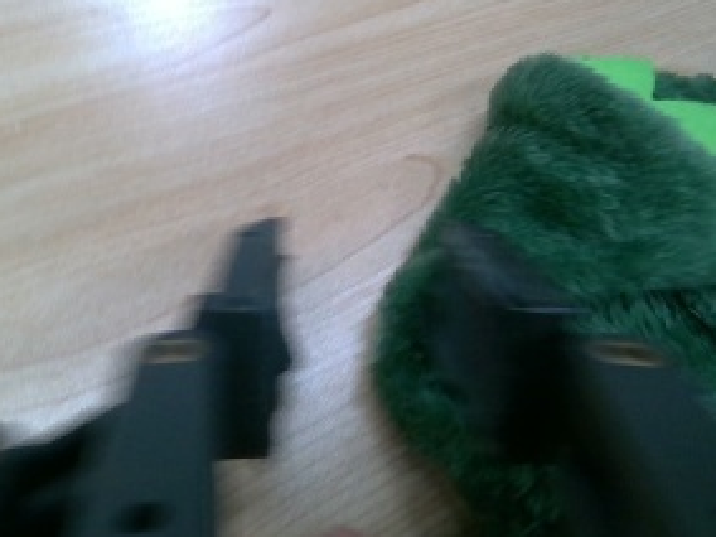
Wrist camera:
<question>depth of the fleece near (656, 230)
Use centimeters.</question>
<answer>about 9.6 centimeters</answer>
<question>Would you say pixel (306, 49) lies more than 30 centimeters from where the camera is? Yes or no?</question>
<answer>no</answer>
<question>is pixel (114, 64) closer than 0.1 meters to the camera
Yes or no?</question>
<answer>no</answer>
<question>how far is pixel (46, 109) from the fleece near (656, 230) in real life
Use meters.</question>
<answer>about 0.134 meters</answer>
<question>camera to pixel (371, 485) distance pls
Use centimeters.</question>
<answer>about 10.4 centimeters</answer>
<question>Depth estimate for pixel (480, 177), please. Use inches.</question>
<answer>about 4.2 inches</answer>
